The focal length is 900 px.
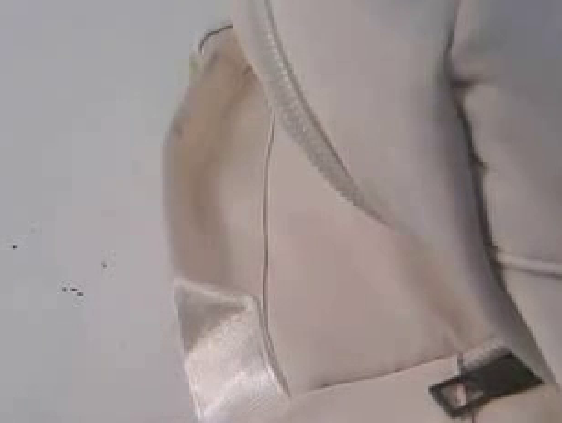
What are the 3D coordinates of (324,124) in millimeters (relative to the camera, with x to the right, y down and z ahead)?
(7, -15, 160)

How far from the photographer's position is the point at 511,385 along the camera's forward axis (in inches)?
7.86

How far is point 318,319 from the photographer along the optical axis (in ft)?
0.813

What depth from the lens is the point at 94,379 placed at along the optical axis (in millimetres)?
266

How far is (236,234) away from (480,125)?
0.161 m

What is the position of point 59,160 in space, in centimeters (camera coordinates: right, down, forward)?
(-8.6, -2.0, 34.8)

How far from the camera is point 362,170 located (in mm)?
152

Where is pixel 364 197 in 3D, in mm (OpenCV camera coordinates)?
(14, -2, 158)

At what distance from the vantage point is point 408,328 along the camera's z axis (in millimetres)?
230

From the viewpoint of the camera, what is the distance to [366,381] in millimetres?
225

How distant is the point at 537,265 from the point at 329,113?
45mm

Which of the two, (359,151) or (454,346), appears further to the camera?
(454,346)

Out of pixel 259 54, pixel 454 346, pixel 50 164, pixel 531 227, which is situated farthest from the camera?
pixel 50 164

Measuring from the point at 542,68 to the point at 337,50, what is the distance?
0.118 feet

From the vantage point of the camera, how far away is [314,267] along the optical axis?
260 millimetres

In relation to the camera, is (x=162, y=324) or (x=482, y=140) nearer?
(x=482, y=140)

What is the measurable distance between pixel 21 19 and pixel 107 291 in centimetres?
19.6

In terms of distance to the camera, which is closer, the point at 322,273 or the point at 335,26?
the point at 335,26

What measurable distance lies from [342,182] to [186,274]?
122mm

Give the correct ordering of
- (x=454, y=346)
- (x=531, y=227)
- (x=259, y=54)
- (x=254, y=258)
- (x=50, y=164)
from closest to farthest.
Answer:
(x=531, y=227), (x=259, y=54), (x=454, y=346), (x=254, y=258), (x=50, y=164)

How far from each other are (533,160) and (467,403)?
0.090 meters

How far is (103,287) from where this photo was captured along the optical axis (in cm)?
29.5

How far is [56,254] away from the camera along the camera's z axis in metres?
0.308
